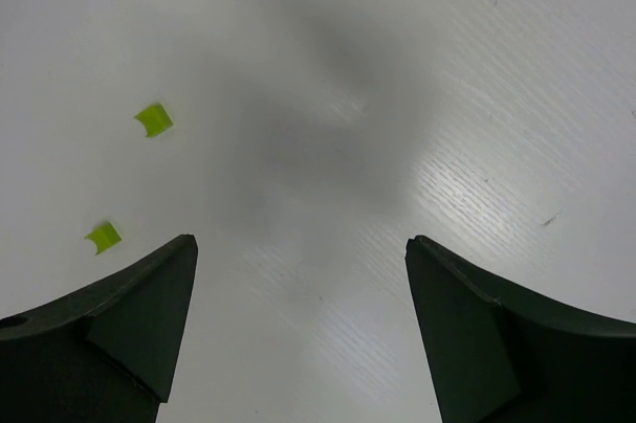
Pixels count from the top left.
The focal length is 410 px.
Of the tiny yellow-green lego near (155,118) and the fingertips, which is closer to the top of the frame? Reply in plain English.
The tiny yellow-green lego near (155,118) is nearer the top of the frame than the fingertips.
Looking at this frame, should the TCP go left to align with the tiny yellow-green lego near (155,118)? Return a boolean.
True
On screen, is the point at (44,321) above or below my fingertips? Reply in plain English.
In the image, the point at (44,321) is below the fingertips.
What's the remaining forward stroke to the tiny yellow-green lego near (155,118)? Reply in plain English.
The gripper's remaining advance to be level with the tiny yellow-green lego near (155,118) is 131 millimetres.
